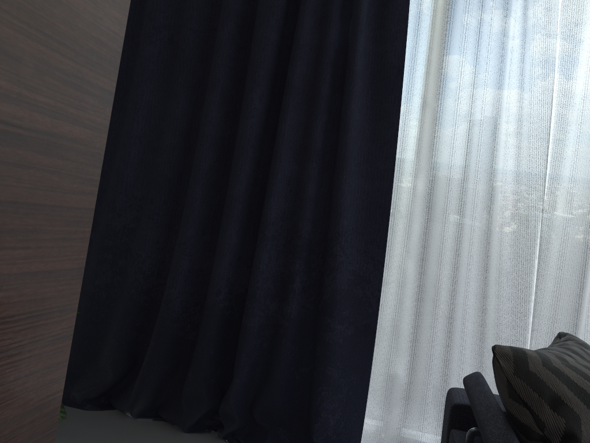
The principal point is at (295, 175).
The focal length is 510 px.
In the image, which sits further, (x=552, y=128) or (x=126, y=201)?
(x=126, y=201)

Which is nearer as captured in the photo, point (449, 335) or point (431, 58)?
point (449, 335)

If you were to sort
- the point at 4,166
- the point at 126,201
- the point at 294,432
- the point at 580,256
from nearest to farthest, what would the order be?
the point at 4,166 < the point at 580,256 < the point at 294,432 < the point at 126,201

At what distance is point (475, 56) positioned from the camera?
2.17 metres

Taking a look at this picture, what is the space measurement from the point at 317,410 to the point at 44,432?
1291 millimetres

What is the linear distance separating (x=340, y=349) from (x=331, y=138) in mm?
898

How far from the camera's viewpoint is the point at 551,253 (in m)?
2.03

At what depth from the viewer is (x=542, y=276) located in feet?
6.63

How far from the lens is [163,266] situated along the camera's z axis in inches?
92.3

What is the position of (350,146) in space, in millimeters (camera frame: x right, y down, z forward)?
(233, -124, 2158)

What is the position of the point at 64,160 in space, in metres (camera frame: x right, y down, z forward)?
(-0.44, -0.03, 0.98)

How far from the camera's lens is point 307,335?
7.19 feet

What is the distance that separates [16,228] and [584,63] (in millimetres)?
2157

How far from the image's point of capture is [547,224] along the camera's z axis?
2.04 meters

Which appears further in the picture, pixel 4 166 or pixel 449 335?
pixel 449 335

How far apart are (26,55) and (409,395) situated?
187cm

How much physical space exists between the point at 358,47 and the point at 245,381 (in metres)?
1.50

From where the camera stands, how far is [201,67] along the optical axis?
2413 millimetres

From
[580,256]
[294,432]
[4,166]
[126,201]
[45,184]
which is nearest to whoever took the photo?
[4,166]

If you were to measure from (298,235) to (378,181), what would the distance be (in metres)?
0.41

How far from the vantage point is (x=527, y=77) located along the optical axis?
6.99 feet

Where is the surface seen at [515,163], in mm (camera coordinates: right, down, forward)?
(905, -51, 2084)

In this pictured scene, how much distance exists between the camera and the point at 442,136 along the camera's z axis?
2142mm
